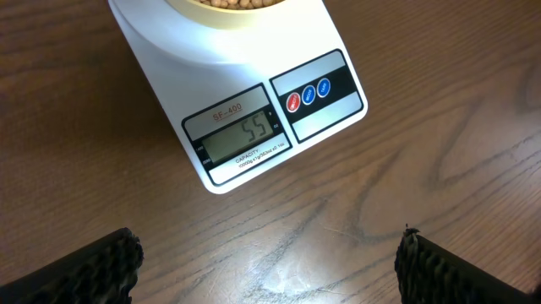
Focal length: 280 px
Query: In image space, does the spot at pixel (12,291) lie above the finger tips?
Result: no
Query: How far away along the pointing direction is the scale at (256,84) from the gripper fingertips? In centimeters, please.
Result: about 13.8 cm
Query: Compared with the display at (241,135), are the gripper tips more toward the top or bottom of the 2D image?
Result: bottom
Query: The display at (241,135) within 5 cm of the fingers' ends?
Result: no
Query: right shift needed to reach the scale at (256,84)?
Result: no
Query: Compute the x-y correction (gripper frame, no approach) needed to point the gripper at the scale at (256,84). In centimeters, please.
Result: 1.2 cm left, then 2.7 cm up
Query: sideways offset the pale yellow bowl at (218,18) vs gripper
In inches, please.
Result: 1.2 in left
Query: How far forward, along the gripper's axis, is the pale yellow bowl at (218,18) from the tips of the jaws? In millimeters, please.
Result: about 101 mm
